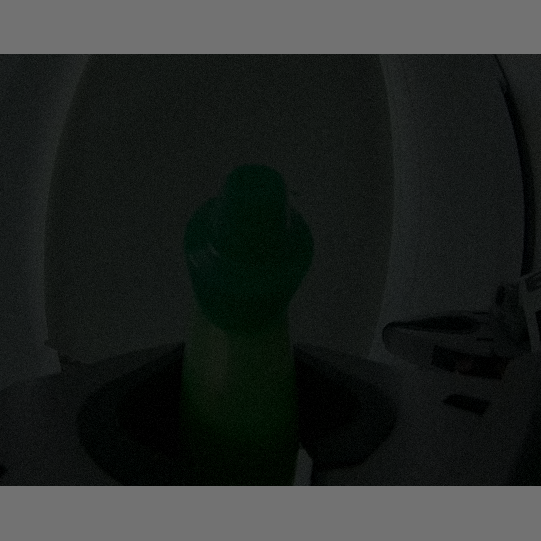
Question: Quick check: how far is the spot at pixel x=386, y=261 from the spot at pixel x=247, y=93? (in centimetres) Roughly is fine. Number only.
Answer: 43

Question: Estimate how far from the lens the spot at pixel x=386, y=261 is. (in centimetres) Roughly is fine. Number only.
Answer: 39

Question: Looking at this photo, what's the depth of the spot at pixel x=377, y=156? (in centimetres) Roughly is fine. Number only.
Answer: 35

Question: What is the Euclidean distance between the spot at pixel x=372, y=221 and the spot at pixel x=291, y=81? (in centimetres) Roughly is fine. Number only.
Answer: 33

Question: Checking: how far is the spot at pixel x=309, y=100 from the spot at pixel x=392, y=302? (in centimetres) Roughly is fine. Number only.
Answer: 43

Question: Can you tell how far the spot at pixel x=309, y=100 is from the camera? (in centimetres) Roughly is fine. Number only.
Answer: 32

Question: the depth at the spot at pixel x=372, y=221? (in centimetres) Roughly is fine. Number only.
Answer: 37

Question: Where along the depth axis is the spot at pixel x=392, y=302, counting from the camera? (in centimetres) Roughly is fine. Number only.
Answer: 38

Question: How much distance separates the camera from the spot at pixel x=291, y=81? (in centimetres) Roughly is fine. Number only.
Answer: 31

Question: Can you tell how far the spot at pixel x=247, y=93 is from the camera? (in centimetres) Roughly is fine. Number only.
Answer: 31

